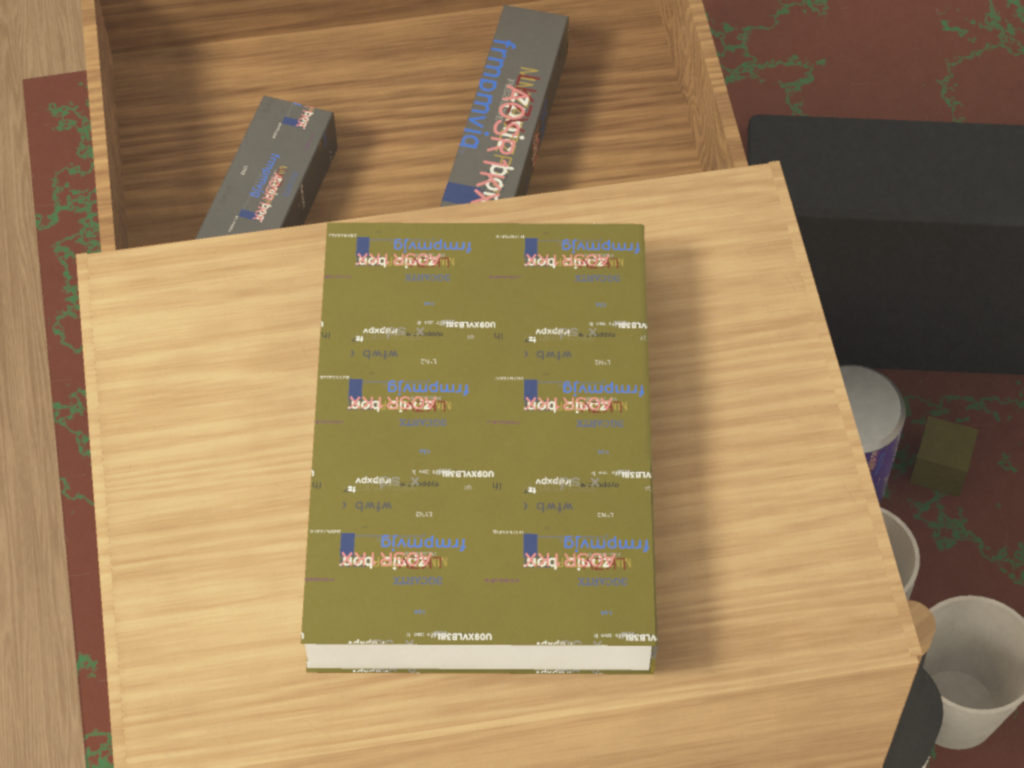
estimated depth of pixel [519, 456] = 1.11 m
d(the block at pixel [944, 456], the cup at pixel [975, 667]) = 0.16 m
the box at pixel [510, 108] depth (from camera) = 1.37 m
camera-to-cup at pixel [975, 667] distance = 1.57 m
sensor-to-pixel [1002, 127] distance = 1.84 m
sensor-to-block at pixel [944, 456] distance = 1.64 m
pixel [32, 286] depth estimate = 2.84 m
